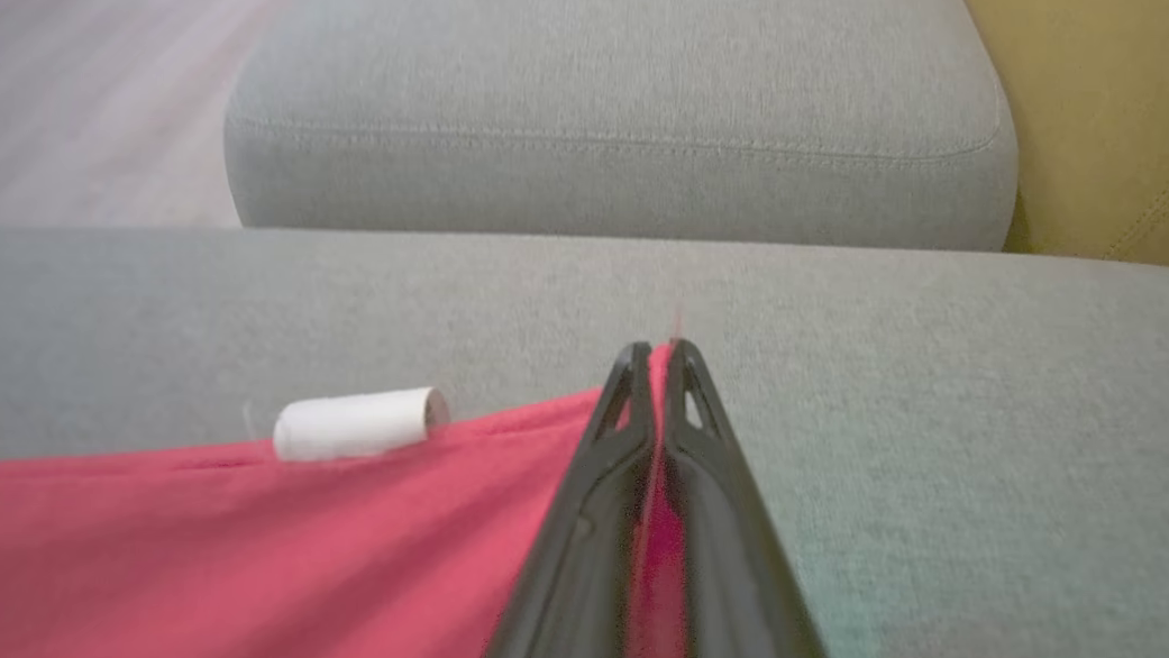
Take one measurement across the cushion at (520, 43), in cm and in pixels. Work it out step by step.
Real size: about 50.4 cm
Opposite edges: (267, 35), (989, 59)
Apparent size = sqrt((989 - 267)^2 + (59 - 35)^2) = 722 px
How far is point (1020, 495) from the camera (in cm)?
16.3
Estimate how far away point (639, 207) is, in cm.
34.2
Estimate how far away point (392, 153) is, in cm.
34.3
